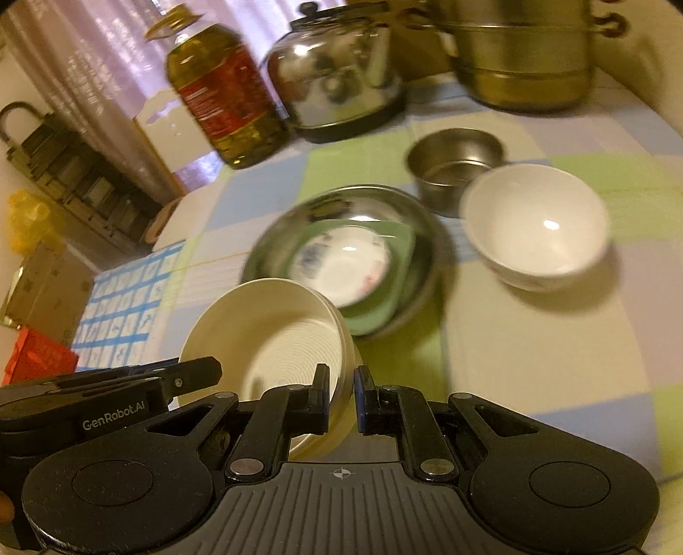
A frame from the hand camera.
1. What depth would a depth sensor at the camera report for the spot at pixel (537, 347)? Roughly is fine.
~219 millimetres
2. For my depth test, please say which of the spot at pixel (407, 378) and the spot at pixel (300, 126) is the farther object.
the spot at pixel (300, 126)
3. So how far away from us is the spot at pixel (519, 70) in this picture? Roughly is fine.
~331 millimetres
